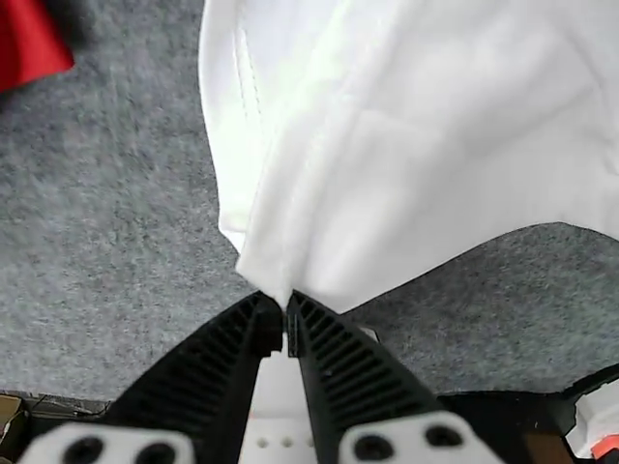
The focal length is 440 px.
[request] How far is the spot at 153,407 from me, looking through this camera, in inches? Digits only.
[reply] 3.3
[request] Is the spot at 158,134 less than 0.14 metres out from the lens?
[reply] Nope
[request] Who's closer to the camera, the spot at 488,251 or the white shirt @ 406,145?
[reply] white shirt @ 406,145
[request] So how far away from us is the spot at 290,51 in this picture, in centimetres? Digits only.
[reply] 14.3
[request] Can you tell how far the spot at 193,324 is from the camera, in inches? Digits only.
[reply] 9.3
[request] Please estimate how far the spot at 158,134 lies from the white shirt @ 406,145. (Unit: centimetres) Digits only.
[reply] 9.7
